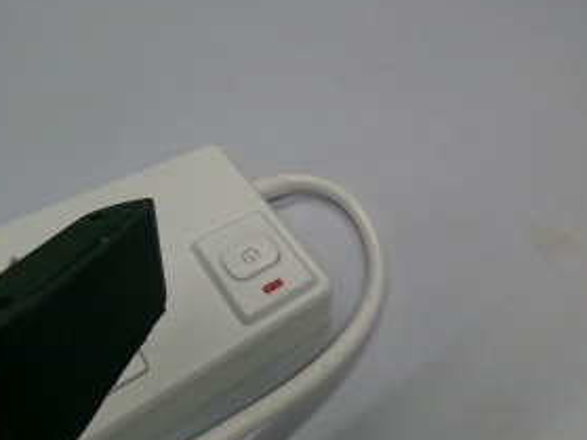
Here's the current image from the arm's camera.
<question>Work out how far the switch at x=249, y=264 is from the camera's viewpoint. (in cm)</question>
<answer>15.6 cm</answer>
<question>From the spot at x=558, y=276, how far is the switch at x=249, y=264 (cm)?</question>
<answer>13.0 cm</answer>
<question>whats closer to the camera the spot at x=209, y=118 or the spot at x=558, y=276</question>
<answer>the spot at x=558, y=276</answer>
<question>Compared with the spot at x=444, y=28, is the spot at x=179, y=213 farther from the camera? Return a boolean.</question>
<answer>false</answer>
<question>Please tell me the depth of the spot at x=375, y=257 as seen from the camera. (in cm)</question>
<answer>18.2 cm</answer>
